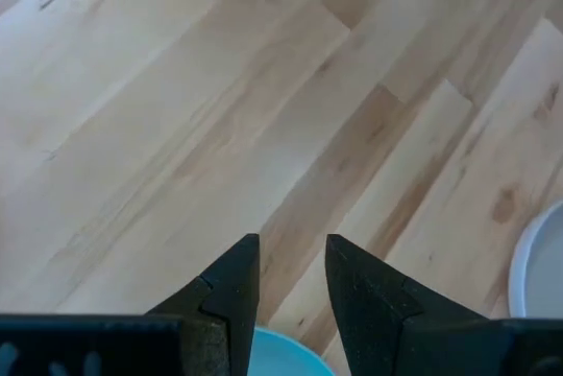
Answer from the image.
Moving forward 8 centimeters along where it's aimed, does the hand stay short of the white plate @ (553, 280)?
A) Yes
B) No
A) Yes
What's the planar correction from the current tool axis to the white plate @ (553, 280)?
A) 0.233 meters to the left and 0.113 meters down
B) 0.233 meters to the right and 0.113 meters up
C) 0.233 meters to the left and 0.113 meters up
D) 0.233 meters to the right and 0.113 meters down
D) 0.233 meters to the right and 0.113 meters down
